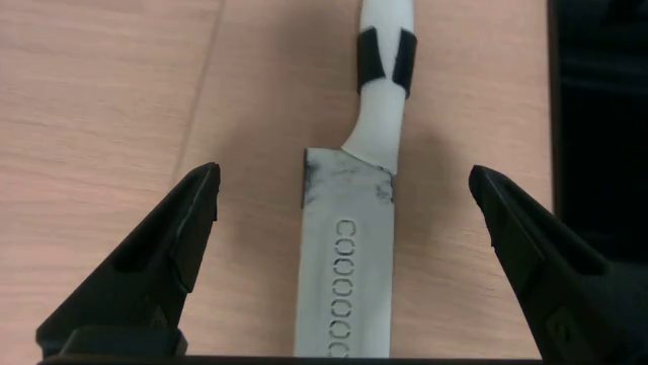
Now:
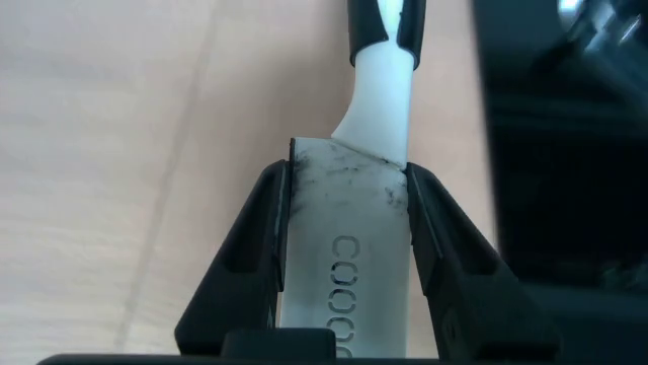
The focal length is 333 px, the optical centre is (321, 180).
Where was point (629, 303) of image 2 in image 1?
out of view
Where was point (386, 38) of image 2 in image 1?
moved
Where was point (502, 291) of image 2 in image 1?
on the gripper
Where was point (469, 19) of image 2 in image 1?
out of view
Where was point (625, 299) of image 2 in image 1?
out of view
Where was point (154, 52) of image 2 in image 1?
out of view
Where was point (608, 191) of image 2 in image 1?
out of view
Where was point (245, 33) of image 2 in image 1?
out of view
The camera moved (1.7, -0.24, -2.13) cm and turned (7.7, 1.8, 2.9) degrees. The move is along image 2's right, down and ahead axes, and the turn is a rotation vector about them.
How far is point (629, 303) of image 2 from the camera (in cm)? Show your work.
Same point in image 1: out of view, so can't triangulate
Depth by eye ≈ 20.7 cm
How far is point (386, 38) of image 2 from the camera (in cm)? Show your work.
Same point in image 1: it moved, so can't triangulate
Depth by eye ≈ 13.7 cm
